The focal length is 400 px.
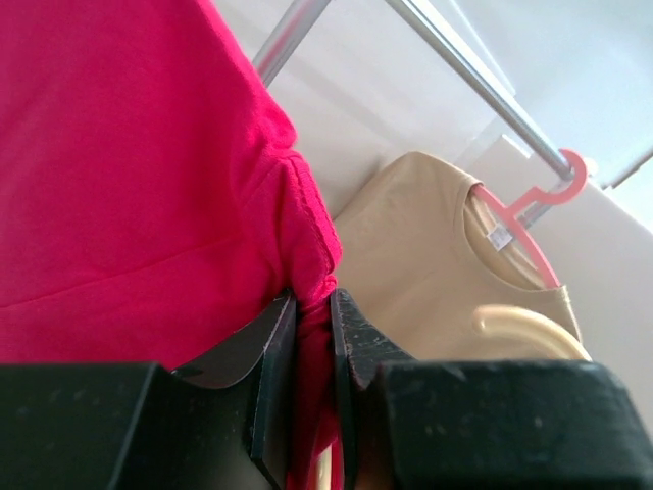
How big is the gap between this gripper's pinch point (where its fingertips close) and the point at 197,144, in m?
0.077

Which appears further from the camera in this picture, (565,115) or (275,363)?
(565,115)

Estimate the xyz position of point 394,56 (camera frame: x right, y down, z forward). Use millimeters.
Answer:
(98, -291, 595)

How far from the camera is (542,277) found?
54.8cm

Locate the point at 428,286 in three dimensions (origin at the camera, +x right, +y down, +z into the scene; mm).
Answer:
(162, 58, 656)

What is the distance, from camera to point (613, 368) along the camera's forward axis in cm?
62.1

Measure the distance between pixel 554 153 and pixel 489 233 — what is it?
0.144 m

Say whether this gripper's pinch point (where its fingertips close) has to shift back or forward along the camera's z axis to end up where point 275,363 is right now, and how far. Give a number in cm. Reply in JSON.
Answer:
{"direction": "back", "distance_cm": 6.7}

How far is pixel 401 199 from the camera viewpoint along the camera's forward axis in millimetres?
692

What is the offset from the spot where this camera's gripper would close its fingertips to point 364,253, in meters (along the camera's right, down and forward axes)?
(0.070, -0.011, 0.574)

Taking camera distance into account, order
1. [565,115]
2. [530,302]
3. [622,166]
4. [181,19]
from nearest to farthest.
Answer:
[181,19], [530,302], [565,115], [622,166]

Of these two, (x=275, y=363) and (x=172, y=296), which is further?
(x=172, y=296)

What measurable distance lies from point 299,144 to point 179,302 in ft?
1.657

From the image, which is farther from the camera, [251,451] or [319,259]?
[319,259]

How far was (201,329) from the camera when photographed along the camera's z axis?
0.532 ft

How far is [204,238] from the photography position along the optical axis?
16.5 centimetres

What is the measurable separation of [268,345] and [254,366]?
14 mm

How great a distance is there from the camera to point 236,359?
80 mm

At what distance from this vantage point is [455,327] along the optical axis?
1.989ft

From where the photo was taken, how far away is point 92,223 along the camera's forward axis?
6.68 inches

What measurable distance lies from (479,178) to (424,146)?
14.3 cm

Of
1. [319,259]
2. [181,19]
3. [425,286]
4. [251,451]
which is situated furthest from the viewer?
[425,286]

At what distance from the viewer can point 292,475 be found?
11.4 cm

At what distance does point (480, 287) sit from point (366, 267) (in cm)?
20.5

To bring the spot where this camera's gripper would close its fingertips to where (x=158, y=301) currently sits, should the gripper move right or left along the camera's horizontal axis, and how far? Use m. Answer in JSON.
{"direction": "left", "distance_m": 0.065}

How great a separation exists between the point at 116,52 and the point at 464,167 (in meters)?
0.795

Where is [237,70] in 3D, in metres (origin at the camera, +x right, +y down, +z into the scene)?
(-0.035, -0.068, 0.151)
